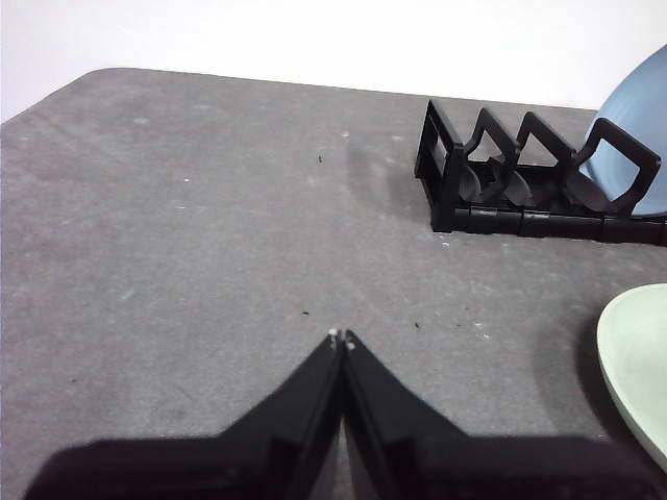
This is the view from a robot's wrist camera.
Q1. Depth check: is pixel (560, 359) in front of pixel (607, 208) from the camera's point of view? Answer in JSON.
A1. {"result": true}

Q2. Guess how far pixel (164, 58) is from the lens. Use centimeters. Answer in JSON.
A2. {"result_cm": 71.8}

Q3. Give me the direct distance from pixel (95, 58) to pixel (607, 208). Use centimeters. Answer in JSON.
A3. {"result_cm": 71.7}

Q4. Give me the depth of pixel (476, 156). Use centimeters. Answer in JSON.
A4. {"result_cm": 55.0}

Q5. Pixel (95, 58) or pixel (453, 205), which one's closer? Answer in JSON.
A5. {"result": "pixel (453, 205)"}

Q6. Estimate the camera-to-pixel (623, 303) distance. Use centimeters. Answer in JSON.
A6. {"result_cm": 30.6}

